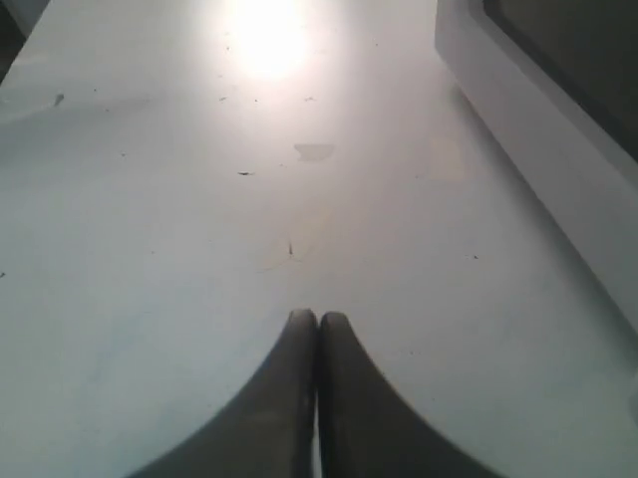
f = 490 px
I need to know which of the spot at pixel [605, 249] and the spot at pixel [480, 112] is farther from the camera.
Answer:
the spot at pixel [480, 112]
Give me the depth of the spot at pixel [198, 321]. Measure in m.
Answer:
0.272 metres
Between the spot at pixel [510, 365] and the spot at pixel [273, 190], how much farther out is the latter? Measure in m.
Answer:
0.105 metres
